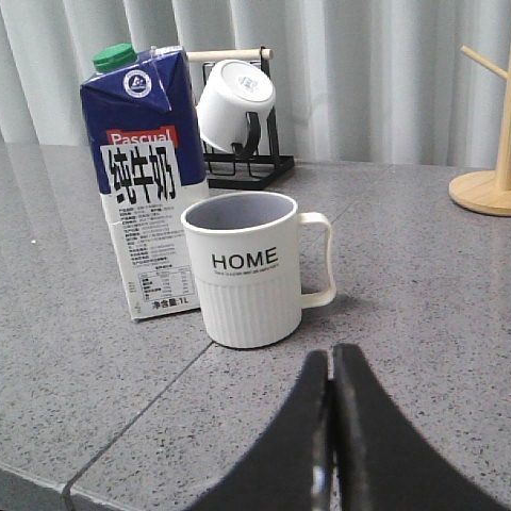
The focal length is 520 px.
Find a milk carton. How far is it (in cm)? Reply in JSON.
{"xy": [137, 101], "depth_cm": 36.9}
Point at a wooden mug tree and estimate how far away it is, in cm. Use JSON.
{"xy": [501, 192], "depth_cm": 62.8}
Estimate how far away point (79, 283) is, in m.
0.501
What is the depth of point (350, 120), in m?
0.851
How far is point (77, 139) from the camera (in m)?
1.074
